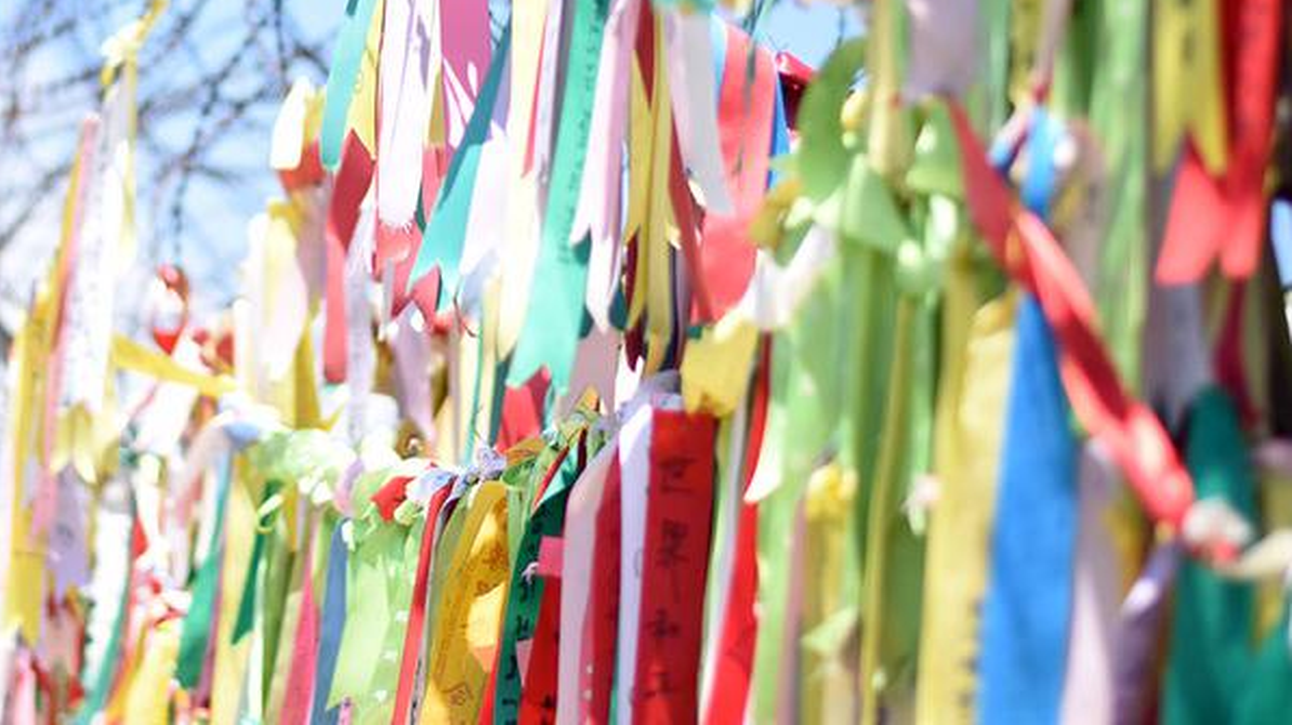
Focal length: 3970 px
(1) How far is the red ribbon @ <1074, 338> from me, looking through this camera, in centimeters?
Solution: 188.1 cm
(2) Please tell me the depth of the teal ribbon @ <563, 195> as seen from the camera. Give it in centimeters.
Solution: 239.5 cm
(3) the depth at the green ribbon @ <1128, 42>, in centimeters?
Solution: 187.7 cm
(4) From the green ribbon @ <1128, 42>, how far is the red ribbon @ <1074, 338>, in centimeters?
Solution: 14.3 cm
